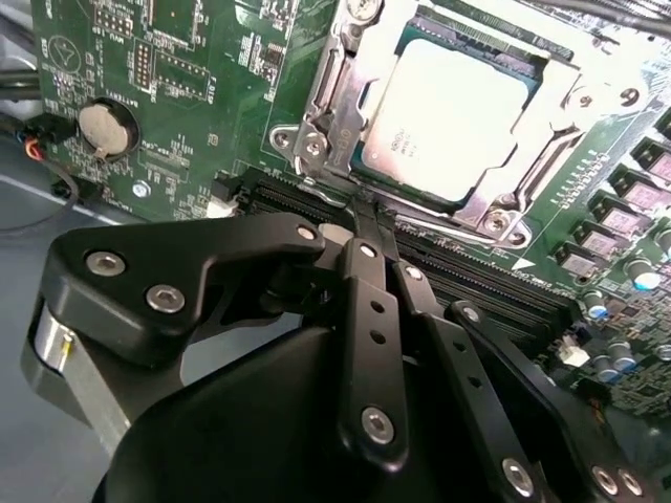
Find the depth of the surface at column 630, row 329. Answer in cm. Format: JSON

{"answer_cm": 16.7}

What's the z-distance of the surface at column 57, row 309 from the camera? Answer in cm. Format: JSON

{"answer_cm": 6.9}

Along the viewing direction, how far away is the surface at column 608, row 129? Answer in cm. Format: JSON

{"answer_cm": 12.7}

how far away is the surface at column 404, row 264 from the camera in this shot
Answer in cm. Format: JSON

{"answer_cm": 12.6}

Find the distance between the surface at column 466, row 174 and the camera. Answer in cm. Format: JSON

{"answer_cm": 13.7}

